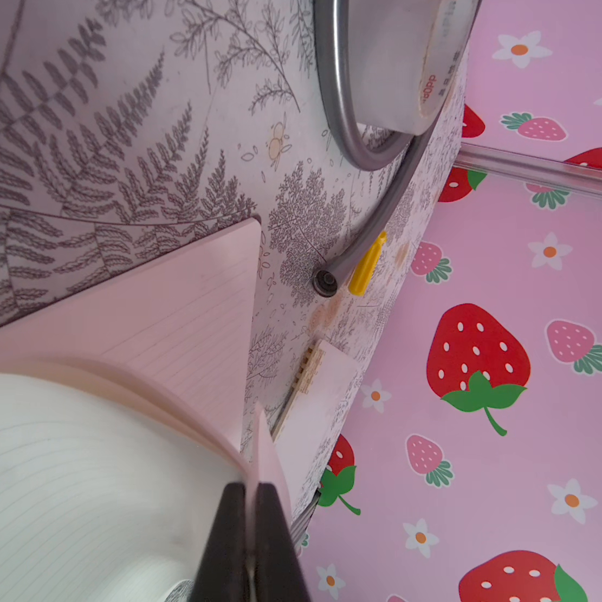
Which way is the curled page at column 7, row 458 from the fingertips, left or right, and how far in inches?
left 3.1

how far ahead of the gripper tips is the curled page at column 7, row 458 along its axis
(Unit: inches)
0.6

